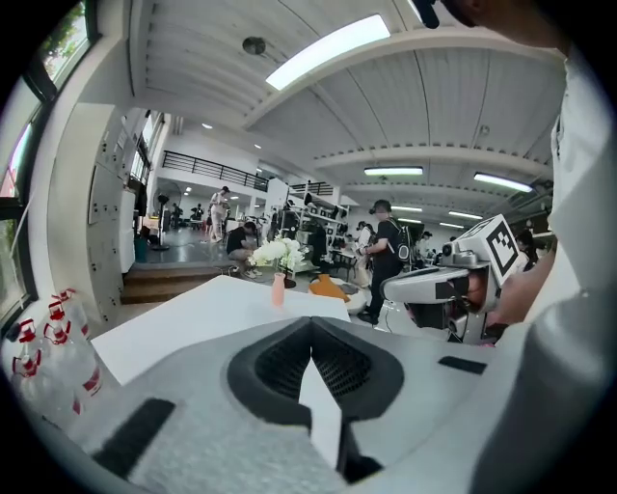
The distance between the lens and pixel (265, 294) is 2 ft.
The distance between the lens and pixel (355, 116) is 6 ft.
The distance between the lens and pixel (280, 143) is 9 ft.
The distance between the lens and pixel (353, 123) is 6 ft.
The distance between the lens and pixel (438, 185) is 10 ft.
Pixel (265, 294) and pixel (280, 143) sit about 10 ft from each other.
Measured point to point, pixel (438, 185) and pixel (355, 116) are 11 ft apart.
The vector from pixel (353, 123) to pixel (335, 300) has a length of 8 ft.
